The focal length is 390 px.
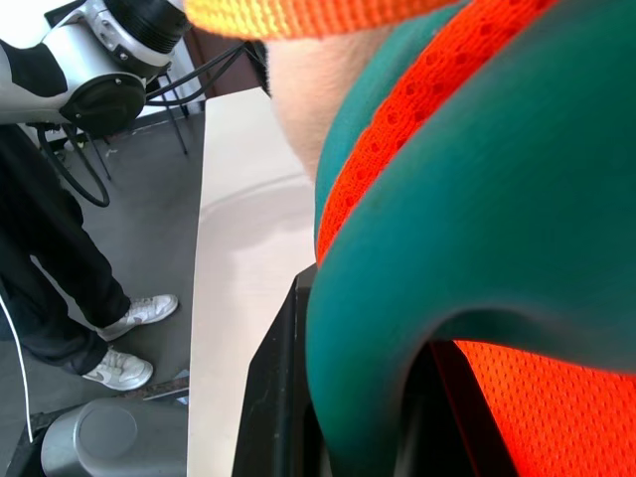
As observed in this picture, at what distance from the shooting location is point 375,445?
5.8cm

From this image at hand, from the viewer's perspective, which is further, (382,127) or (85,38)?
(85,38)

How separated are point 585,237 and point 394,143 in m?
0.030

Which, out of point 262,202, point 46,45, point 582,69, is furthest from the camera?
point 262,202

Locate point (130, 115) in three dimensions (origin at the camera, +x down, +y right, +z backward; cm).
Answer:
(-10.7, -15.8, -33.8)

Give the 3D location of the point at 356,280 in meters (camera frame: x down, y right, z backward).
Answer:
(0.006, 0.006, -0.054)

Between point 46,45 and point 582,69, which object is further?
point 46,45

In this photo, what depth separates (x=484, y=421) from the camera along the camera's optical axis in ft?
0.190

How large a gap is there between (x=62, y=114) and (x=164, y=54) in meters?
0.094

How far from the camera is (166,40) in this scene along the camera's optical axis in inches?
12.05

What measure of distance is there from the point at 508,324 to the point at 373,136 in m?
0.038

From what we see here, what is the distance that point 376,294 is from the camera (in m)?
0.053

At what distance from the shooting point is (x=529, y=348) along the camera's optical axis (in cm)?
6.7

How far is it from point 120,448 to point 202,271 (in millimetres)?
201

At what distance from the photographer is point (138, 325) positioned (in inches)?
44.74

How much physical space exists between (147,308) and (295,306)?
116.6 centimetres

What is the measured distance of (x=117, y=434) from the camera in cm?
39.0

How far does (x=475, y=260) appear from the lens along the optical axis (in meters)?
0.053

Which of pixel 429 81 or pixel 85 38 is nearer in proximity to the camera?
pixel 429 81

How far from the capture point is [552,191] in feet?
0.163

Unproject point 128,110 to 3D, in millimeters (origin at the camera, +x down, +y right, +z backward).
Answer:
(-109, -157, -331)

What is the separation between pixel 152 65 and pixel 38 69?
0.079 meters

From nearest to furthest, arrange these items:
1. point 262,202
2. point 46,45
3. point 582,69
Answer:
point 582,69 → point 46,45 → point 262,202
